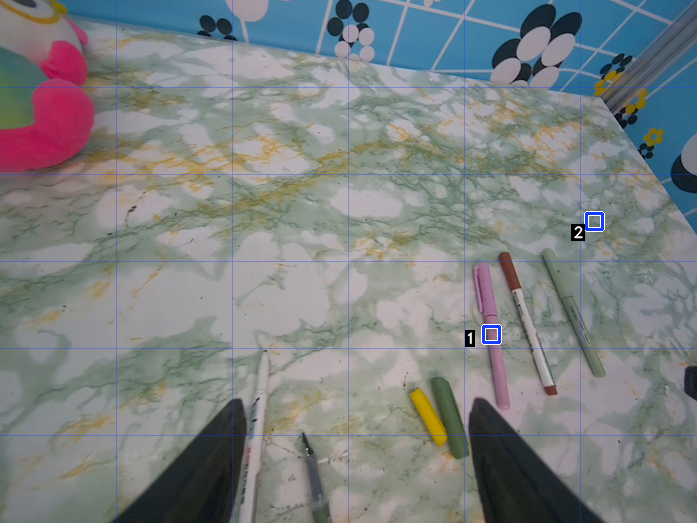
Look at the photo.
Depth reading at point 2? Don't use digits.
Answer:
four hundred twenty-seven millimetres
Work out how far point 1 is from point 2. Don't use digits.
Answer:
two hundred sixty-nine millimetres
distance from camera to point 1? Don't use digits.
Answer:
three hundred seven millimetres
